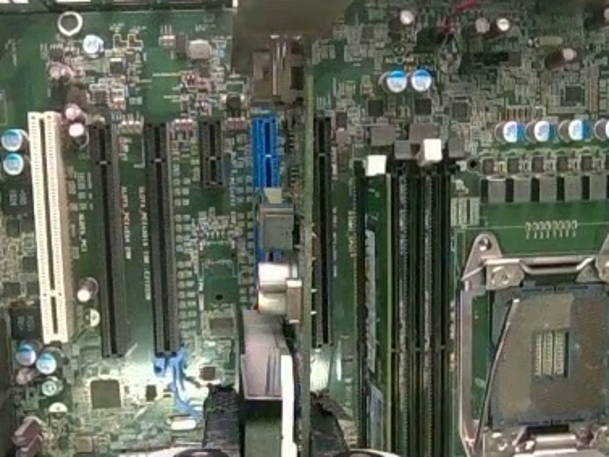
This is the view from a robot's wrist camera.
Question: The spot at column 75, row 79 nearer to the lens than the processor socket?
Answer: yes

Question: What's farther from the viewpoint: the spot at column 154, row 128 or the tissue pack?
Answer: This image doesn't seem to have a tissue pack in it.

